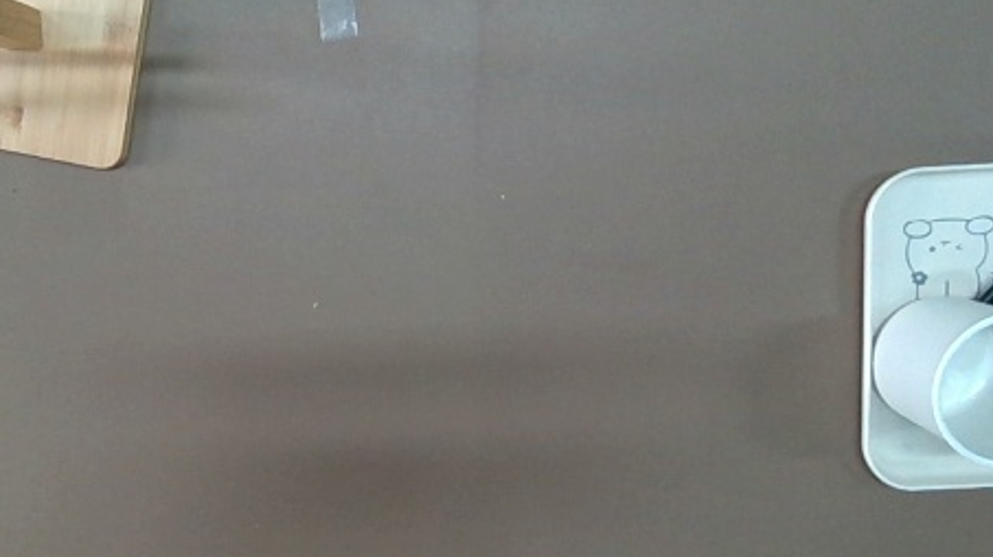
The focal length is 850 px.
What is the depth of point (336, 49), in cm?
55.8
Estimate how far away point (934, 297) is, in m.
0.564
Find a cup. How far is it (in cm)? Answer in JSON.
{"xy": [983, 373], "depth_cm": 56.2}
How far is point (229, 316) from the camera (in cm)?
58.3
